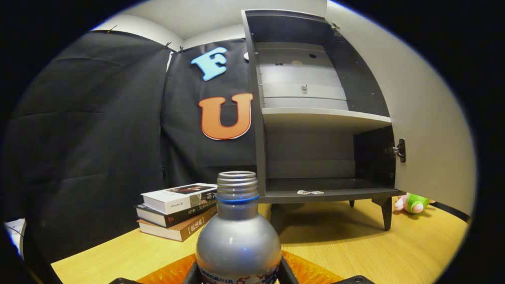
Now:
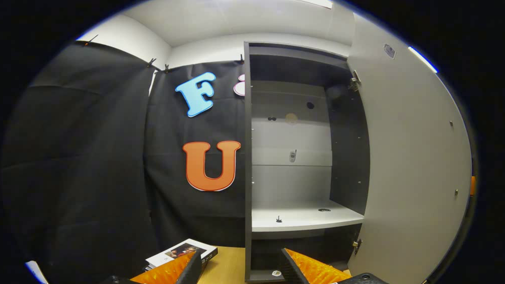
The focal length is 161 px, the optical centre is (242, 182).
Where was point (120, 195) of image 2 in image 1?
[134, 147]
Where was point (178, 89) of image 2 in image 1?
[193, 61]
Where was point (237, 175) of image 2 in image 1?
[252, 121]
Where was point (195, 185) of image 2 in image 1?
[210, 134]
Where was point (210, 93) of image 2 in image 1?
[223, 61]
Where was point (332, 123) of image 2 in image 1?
[336, 67]
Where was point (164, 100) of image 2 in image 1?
[181, 72]
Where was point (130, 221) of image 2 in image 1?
[141, 176]
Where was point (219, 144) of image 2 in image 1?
[234, 97]
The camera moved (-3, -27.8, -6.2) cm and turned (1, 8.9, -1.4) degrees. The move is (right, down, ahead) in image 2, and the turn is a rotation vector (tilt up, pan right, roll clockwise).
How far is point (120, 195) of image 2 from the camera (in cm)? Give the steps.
Same point in image 1: (134, 147)
Lens distortion: too large to triangulate
Depth by eye: about 64.2 cm
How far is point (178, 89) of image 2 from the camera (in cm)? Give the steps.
Same point in image 1: (193, 61)
Lens distortion: too large to triangulate
Depth by eye: about 79.2 cm
